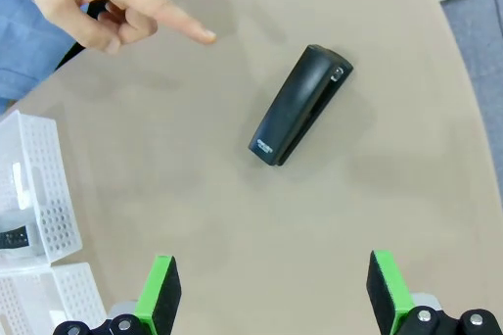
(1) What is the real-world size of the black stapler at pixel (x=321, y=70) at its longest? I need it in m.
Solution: 0.112
